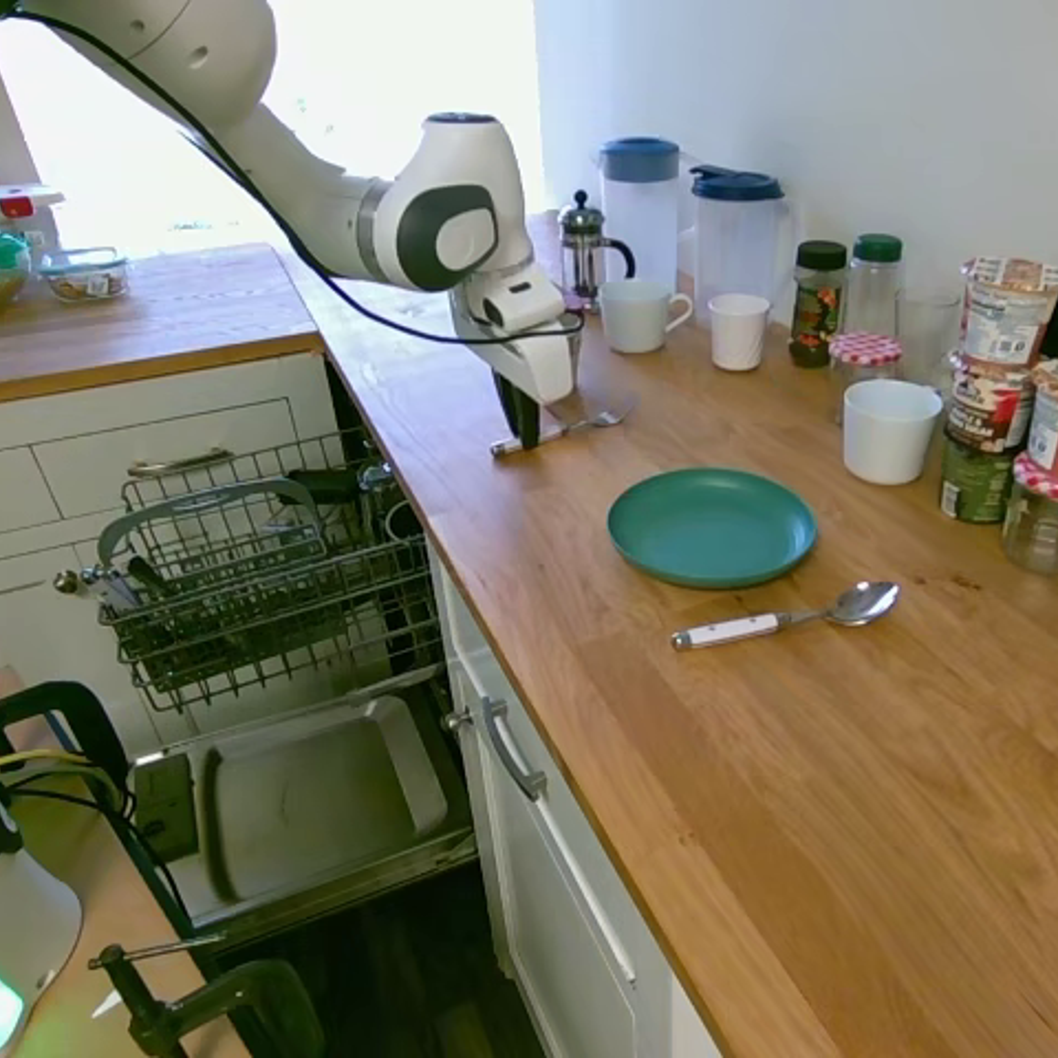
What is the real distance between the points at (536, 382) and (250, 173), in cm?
28.7
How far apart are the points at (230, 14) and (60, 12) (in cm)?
8.7
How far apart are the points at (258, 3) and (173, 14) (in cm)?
6.1
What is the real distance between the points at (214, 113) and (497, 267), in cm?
28.5
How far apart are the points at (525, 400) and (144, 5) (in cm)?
47.6
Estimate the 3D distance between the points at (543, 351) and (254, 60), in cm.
33.4
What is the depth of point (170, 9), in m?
0.49
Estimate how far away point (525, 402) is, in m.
0.91
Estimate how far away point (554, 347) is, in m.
0.82
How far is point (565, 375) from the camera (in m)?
0.83
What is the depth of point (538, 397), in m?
0.83
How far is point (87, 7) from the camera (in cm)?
47.0
